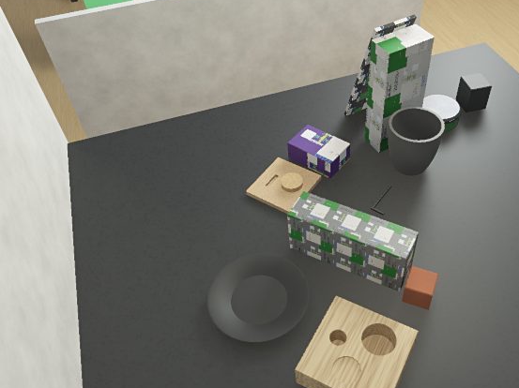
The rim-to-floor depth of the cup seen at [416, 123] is 9.3 cm.
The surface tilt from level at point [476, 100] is 90°.
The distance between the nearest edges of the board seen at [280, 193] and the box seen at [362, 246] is 3.4 cm.
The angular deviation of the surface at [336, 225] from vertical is 90°.
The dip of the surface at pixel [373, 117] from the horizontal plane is 90°.
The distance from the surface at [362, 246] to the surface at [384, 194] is 19.2 cm.
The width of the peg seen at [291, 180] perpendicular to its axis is 4.0 cm.
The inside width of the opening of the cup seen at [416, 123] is 8.6 cm.
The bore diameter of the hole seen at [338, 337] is 2.4 cm.
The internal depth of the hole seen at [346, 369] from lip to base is 0.3 cm.
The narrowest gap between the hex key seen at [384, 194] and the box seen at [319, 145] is 9.8 cm.
